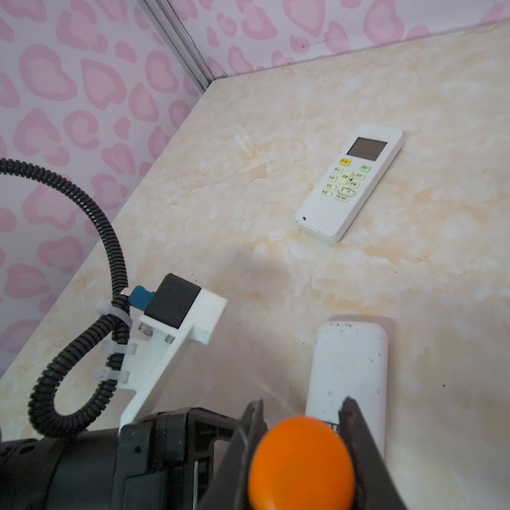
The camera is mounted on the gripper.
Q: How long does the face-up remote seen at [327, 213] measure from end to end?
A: I'd say 13.2 centimeters.
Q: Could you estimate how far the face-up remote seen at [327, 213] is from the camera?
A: Around 27.7 centimeters.
